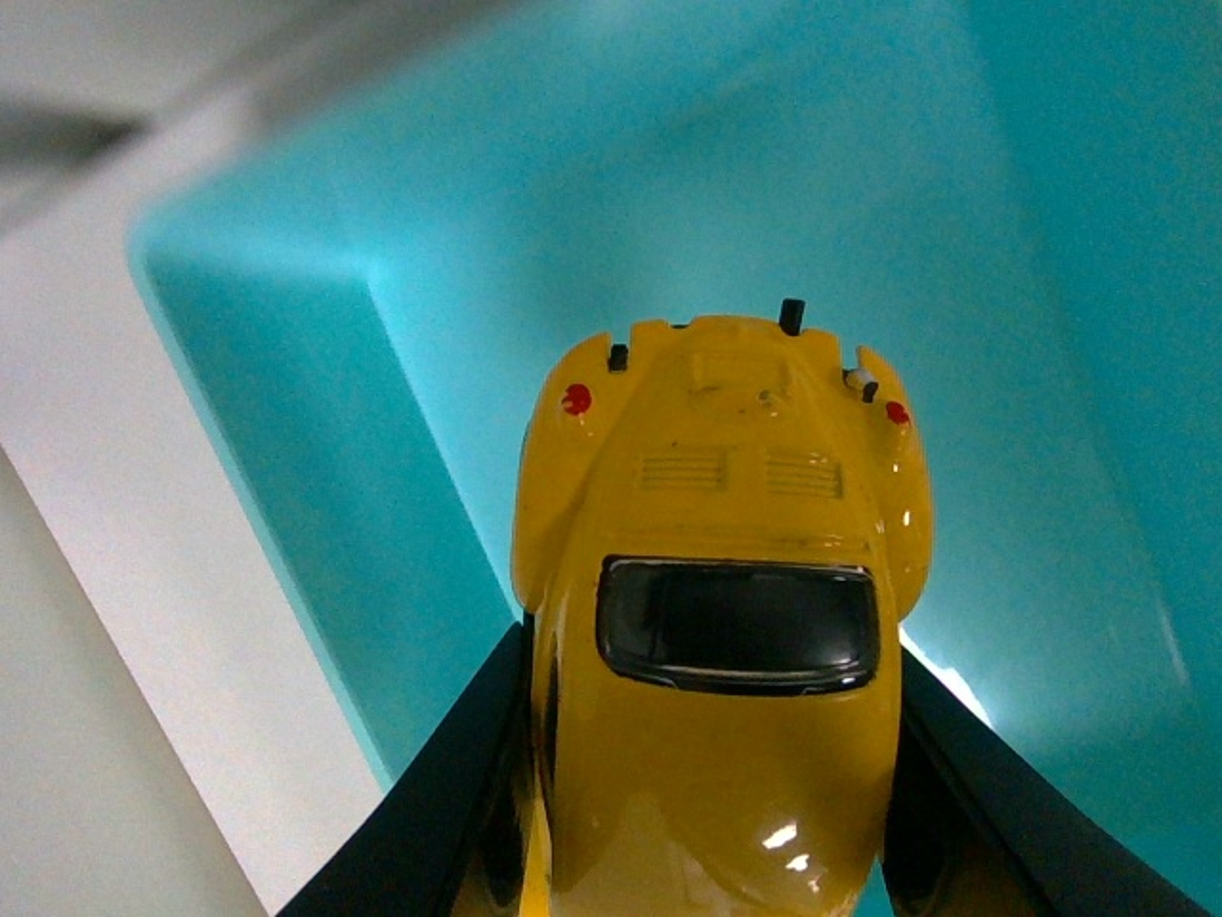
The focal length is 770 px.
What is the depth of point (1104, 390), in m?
0.24
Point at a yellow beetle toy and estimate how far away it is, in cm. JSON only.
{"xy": [726, 572], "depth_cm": 6.9}
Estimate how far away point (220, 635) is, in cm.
33.5
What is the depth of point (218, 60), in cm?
25.2
